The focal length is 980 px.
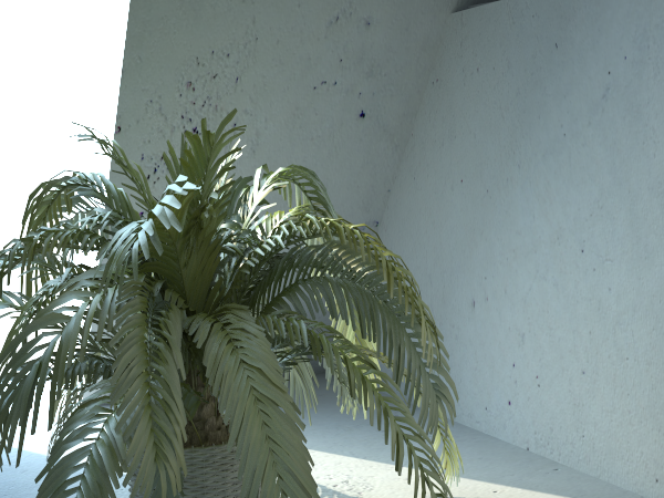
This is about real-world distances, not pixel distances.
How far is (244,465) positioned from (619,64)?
4.29 feet

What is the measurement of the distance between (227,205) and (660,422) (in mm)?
1087

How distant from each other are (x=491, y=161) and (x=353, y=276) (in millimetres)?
894

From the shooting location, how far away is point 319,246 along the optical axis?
1.89 meters

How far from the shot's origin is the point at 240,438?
5.10ft

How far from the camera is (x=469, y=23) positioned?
2.78m

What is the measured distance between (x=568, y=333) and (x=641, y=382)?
275 mm

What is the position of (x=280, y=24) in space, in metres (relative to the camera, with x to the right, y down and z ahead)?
(-0.14, -0.61, 2.68)

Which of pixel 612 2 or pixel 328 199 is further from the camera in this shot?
pixel 612 2

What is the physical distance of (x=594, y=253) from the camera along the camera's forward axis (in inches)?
92.7

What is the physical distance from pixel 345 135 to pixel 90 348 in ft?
4.43

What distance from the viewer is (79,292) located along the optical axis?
168 centimetres

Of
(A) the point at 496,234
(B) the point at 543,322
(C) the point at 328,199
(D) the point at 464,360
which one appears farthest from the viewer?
(D) the point at 464,360

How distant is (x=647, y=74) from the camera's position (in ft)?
7.07

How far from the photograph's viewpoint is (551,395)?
2.55 metres

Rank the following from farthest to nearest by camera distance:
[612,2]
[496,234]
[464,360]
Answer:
[464,360] → [496,234] → [612,2]

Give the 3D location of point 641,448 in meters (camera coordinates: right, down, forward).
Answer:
(0.72, 0.47, 2.25)

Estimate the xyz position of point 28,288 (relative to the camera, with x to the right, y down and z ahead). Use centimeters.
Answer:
(-62, 8, 206)

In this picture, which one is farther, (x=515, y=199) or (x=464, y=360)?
(x=464, y=360)

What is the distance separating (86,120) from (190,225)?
4.45 ft

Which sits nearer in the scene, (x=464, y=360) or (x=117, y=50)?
(x=117, y=50)

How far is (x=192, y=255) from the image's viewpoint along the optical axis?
1840mm

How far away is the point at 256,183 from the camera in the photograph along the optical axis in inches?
81.4
